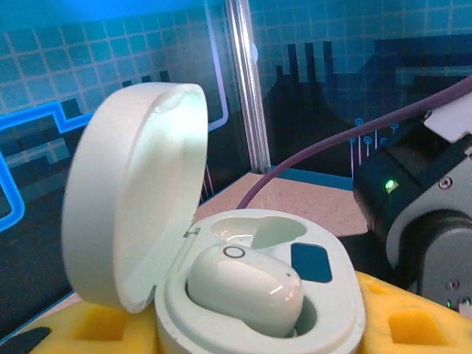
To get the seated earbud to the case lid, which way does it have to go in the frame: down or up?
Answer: up
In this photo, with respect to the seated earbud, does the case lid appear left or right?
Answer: left
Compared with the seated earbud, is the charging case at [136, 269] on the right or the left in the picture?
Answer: left
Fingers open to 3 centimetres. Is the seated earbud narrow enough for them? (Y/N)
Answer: Y
